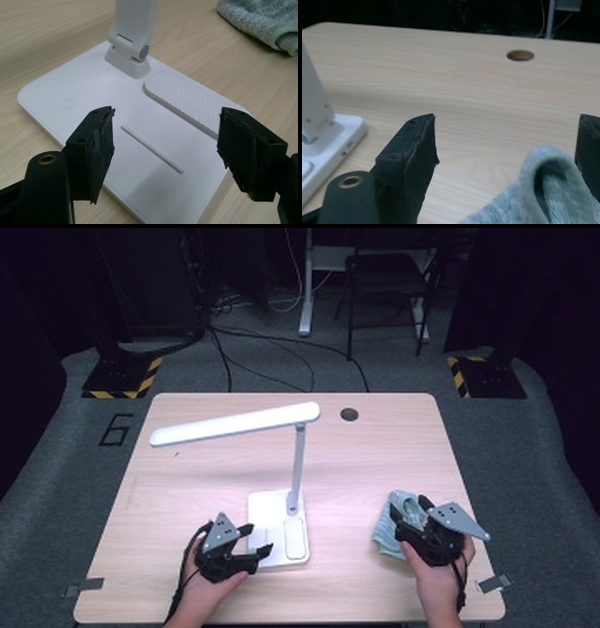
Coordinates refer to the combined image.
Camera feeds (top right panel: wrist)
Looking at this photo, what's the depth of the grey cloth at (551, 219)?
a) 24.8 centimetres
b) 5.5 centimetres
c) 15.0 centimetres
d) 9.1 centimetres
c

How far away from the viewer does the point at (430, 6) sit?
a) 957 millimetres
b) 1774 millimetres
b

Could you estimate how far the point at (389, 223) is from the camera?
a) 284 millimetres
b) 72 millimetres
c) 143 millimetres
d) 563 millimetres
b

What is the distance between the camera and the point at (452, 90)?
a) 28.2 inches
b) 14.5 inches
b

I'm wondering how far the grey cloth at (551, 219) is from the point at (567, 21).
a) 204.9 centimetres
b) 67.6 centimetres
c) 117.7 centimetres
a

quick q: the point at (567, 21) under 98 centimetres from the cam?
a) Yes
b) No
b

